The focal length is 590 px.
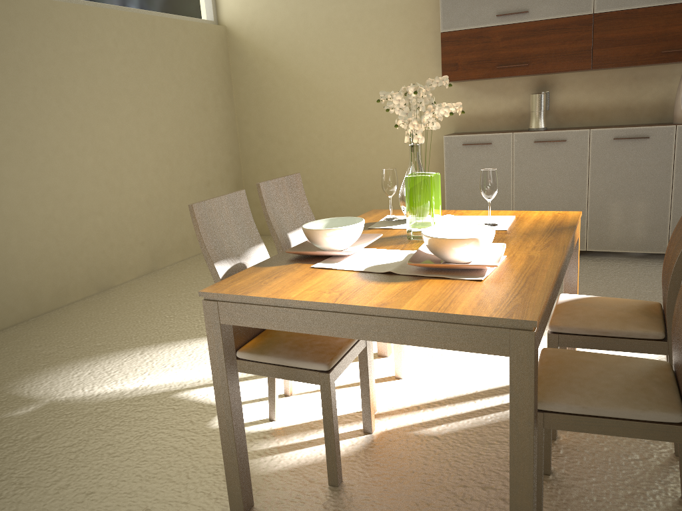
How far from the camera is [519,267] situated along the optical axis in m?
1.83

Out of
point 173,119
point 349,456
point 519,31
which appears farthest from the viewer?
point 173,119

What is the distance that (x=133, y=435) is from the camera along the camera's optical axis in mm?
2549

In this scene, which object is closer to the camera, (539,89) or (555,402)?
(555,402)

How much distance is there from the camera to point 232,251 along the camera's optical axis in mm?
2213

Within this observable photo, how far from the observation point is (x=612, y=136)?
4493mm

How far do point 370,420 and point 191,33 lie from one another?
4507 millimetres

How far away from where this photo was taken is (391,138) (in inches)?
221

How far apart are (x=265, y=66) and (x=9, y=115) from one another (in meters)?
2.66

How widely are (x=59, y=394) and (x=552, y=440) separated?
2.35 metres

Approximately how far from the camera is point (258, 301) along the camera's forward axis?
5.67ft

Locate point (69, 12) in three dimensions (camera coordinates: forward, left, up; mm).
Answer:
(4389, 2017, 1804)

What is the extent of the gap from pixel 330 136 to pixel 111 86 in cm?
208

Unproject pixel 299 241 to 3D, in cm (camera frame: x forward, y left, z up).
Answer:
(273, 19, 7)

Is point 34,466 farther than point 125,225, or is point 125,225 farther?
point 125,225

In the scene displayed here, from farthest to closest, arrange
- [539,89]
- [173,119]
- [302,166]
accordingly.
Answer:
[302,166] > [173,119] > [539,89]

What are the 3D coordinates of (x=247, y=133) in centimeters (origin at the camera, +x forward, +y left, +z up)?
(629, 100, 130)

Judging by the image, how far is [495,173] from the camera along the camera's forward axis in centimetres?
237

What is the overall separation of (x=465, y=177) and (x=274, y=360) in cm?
340

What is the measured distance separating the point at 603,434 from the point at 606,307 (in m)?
0.79

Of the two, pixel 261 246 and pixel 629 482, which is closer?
pixel 629 482

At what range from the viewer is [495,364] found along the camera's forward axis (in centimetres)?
298

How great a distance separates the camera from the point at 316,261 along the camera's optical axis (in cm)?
208
